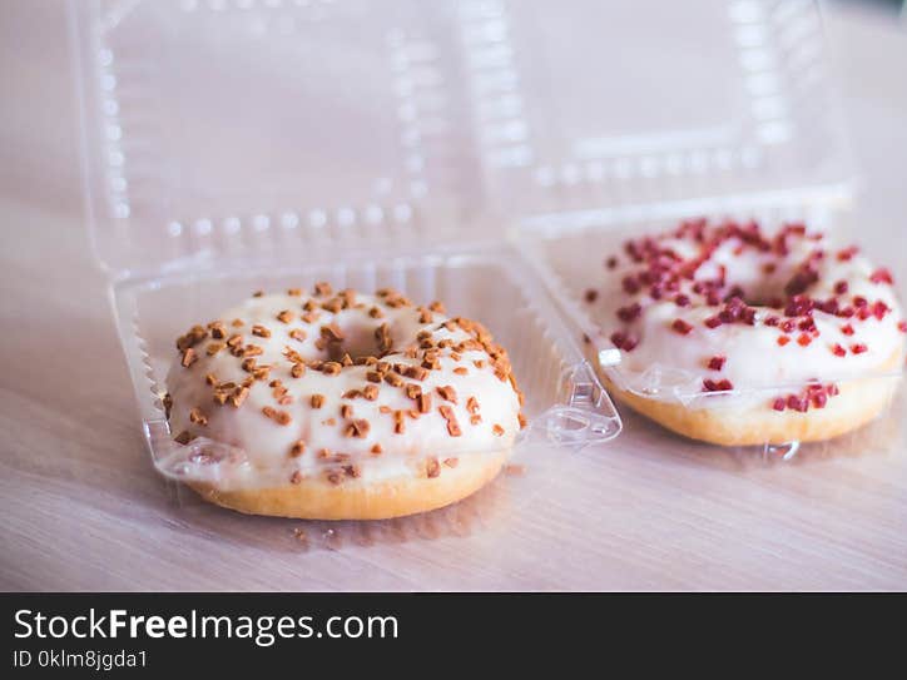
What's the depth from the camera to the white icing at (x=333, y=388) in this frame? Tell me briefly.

About 0.512 m from the camera.

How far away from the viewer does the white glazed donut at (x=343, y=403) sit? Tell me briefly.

Roughly 0.507 m from the viewpoint.

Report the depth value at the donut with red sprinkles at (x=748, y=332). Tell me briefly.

I'd say 0.546 m.

